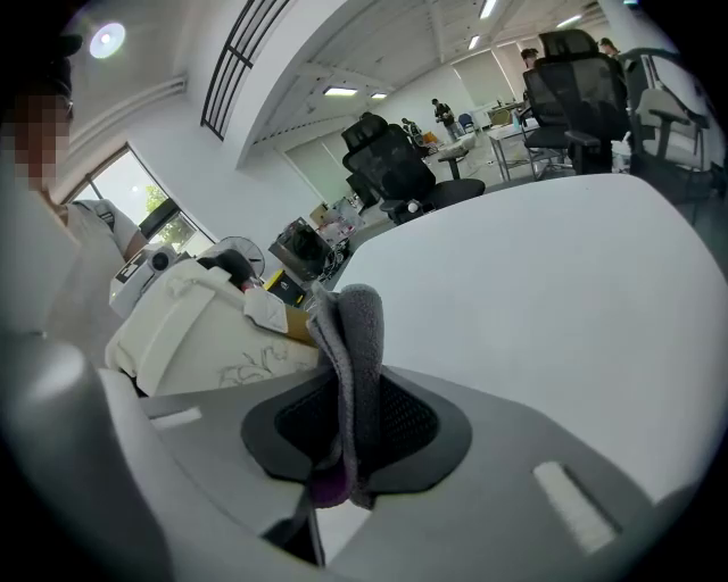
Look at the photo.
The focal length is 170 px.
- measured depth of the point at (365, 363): 7.6 centimetres.
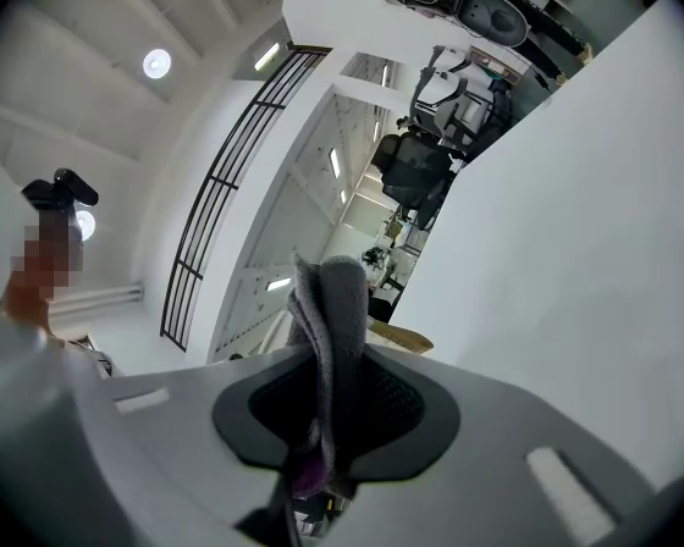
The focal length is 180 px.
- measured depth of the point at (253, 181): 222.2 centimetres.
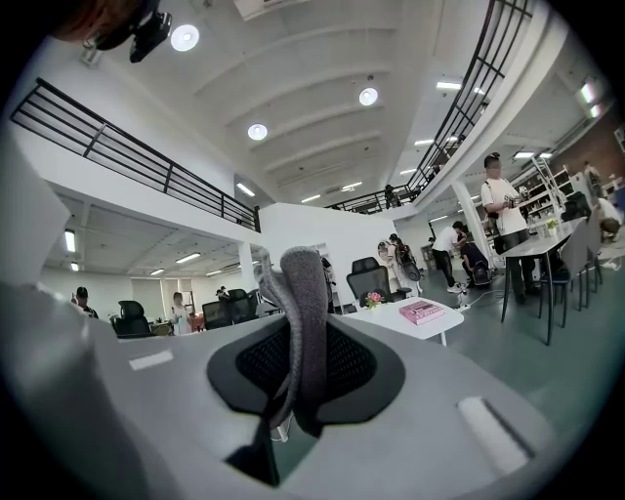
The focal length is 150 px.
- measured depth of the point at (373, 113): 452.6 centimetres.
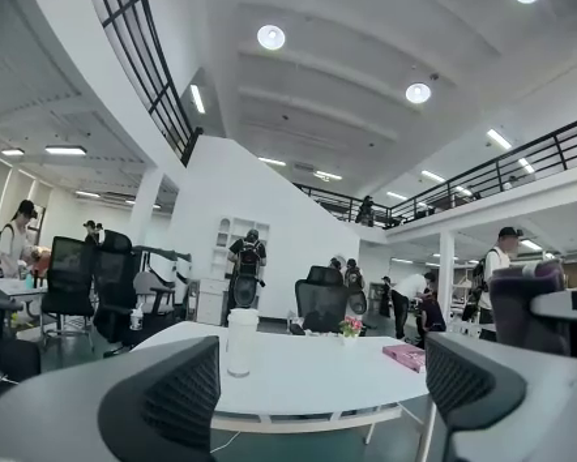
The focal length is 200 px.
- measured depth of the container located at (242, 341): 51.1 centimetres.
